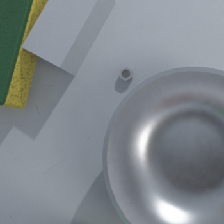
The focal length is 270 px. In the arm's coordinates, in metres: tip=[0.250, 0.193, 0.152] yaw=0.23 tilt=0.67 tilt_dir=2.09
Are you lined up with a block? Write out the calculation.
Block: pixel (70, 21)
Spot straight below the gripper: (161, 138)
Offset right in the picture ≈ -0.063 m
Offset up in the picture ≈ 0.083 m
Picture right, in the arm's axes = (cos(yaw), sin(yaw)) = (cos(0.23), sin(0.23)) = (0.974, 0.228)
Picture up, in the arm's axes = (-sin(yaw), cos(yaw)) = (-0.228, 0.974)
Move = offset right × picture right + offset up × picture up = -0.063 × (0.974, 0.228) + 0.083 × (-0.228, 0.974) = (-0.080, 0.066) m
New position = tip + move = (0.250, 0.193) + (-0.080, 0.066) = (0.170, 0.259) m
Length of the move = √((-0.080)² + 0.066²) = 0.104 m
Lined up (within 0.02 m)? 0.104 ≥ 0.02, so no
